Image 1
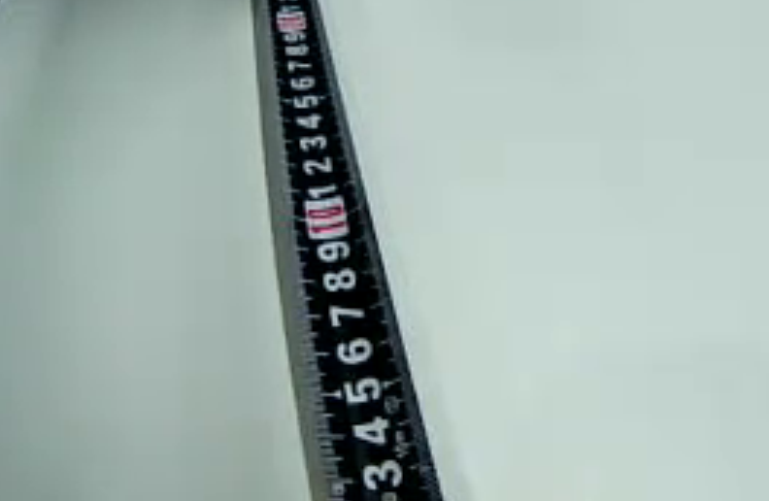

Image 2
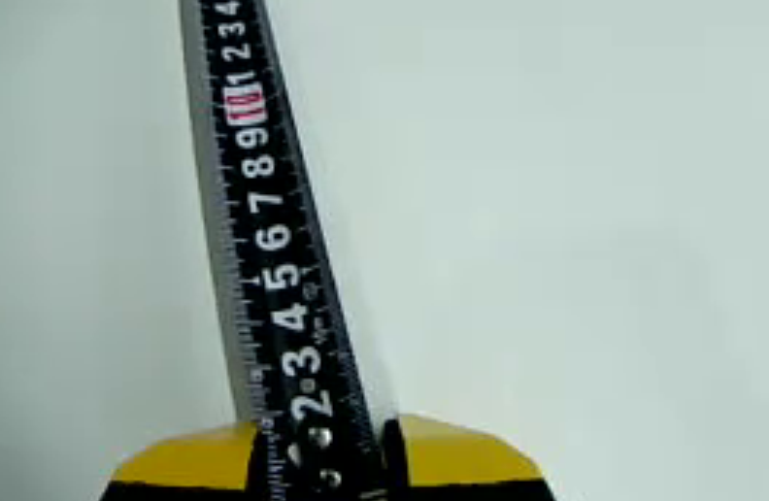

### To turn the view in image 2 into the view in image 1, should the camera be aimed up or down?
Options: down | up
up

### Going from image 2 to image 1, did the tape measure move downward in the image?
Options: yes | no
yes

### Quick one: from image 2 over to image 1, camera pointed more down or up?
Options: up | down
up

